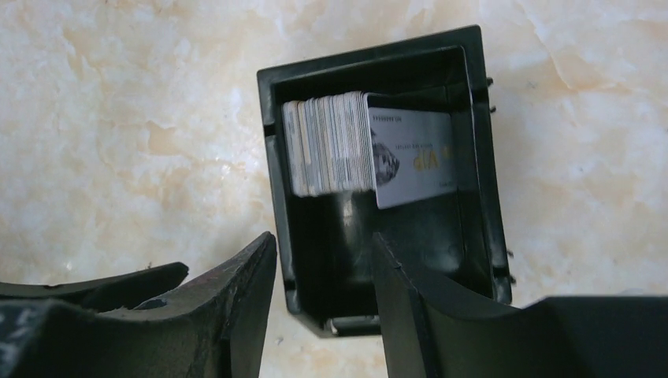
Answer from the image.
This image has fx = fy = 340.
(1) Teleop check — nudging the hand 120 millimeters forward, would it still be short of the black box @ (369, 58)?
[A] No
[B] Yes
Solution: [A]
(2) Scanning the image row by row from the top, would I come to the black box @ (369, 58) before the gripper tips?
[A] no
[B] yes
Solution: [B]
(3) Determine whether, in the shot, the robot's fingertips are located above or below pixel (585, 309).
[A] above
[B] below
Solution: [A]
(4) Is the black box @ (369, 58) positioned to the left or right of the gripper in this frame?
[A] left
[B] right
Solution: [B]
